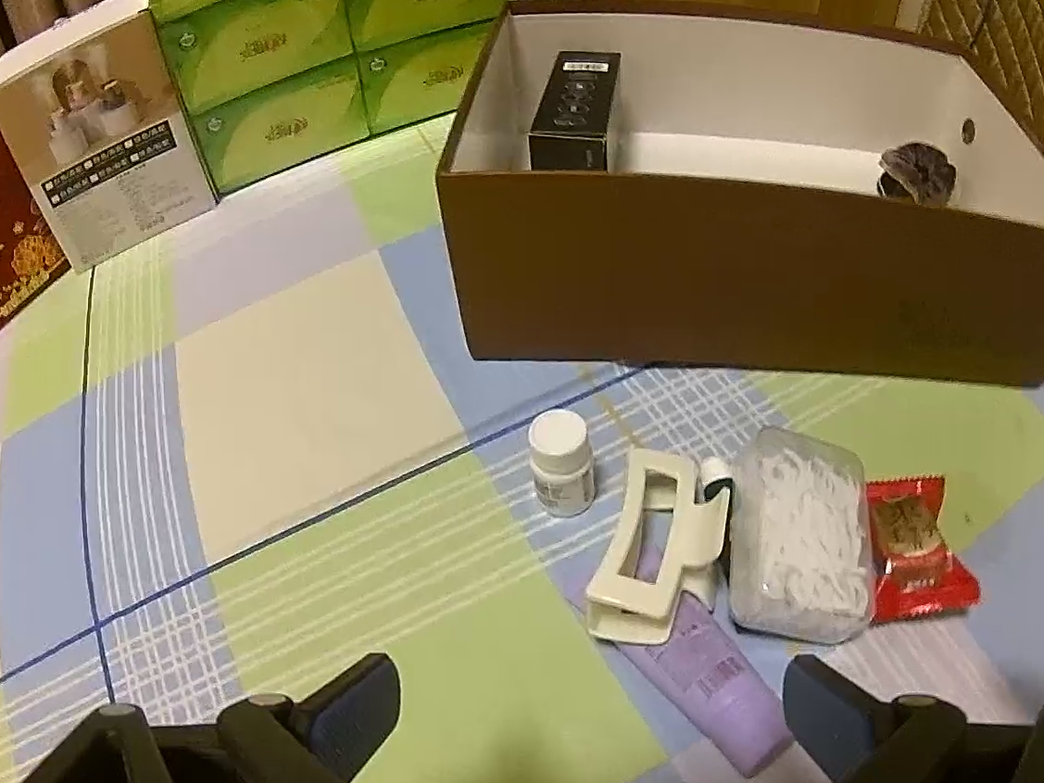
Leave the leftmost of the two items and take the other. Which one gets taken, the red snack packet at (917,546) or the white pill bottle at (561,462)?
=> the red snack packet
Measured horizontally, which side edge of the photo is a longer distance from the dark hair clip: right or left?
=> left
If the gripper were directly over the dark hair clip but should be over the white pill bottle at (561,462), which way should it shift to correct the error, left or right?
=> left
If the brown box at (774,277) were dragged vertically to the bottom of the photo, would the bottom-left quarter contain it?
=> no
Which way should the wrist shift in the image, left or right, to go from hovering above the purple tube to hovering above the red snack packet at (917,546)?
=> right
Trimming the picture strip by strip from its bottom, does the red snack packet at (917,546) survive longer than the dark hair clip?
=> no
